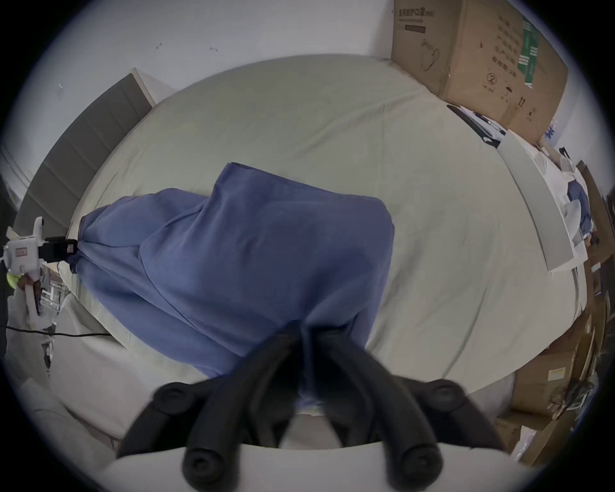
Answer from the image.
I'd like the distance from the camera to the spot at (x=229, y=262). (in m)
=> 0.146
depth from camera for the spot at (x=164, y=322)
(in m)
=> 0.134
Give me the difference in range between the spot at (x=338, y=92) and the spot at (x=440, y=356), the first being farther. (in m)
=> 0.177
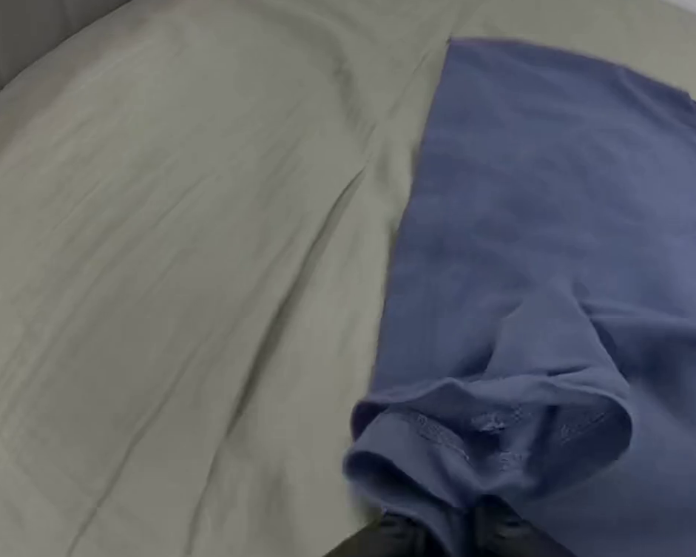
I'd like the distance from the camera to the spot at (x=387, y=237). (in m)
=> 0.182
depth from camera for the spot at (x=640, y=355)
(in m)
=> 0.129
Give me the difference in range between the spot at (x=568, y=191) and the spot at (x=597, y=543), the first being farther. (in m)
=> 0.094
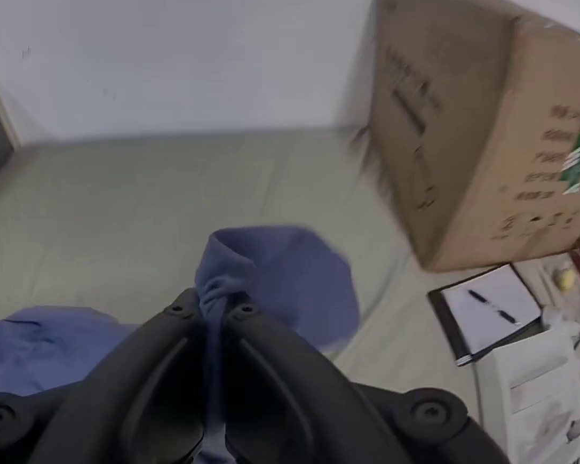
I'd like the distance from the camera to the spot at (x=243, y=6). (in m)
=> 0.702
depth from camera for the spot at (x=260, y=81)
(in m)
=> 0.885
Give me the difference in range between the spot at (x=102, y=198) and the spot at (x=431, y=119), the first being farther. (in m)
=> 0.171
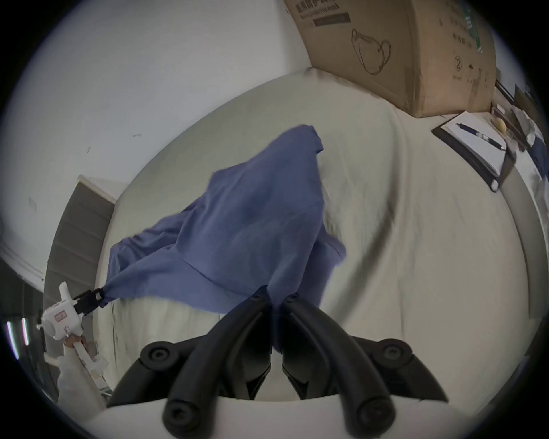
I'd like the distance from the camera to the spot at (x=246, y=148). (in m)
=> 0.320
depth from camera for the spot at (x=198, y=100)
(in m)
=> 0.559
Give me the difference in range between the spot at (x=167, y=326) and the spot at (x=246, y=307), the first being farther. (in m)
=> 0.126
